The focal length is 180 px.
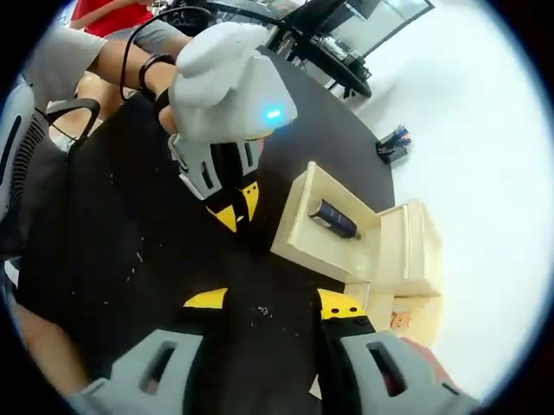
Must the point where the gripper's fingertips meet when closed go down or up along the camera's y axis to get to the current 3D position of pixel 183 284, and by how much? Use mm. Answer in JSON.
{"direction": "down", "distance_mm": 29}

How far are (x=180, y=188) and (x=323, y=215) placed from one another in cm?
20.4

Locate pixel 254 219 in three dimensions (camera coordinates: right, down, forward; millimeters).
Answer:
(-26, 16, 239)

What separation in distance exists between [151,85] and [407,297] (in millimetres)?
500

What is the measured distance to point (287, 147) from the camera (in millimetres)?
316

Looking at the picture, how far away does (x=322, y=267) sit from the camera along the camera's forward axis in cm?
23.4

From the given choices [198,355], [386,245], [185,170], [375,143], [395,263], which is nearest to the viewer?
[198,355]

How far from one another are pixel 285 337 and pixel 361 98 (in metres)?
1.51

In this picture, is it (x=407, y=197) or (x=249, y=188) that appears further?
(x=407, y=197)

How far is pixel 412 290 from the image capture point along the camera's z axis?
0.708 feet

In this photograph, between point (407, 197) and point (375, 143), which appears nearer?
point (407, 197)

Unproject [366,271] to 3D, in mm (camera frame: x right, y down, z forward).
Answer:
(153, 107, 265)

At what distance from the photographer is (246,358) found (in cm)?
16.9

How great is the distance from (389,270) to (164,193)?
0.33 m

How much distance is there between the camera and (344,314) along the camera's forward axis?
0.07 metres

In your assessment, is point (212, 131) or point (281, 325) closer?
point (212, 131)

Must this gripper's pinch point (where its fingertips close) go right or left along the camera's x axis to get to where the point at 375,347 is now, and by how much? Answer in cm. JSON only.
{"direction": "right", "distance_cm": 2.6}

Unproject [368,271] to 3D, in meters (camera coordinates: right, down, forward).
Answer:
(0.154, 0.107, 0.260)

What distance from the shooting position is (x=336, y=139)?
41.9 cm

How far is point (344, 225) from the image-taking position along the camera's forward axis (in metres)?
0.28

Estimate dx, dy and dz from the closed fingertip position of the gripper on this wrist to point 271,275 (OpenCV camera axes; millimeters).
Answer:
(-15, 33, 98)

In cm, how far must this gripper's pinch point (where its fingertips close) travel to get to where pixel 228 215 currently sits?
9.9

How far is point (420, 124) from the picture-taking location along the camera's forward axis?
1.661ft

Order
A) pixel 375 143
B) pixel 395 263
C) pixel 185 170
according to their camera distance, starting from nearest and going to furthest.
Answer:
pixel 185 170
pixel 395 263
pixel 375 143

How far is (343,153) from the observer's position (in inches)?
16.25

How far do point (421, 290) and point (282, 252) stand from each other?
0.811 feet

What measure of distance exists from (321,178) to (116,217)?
27.9 centimetres
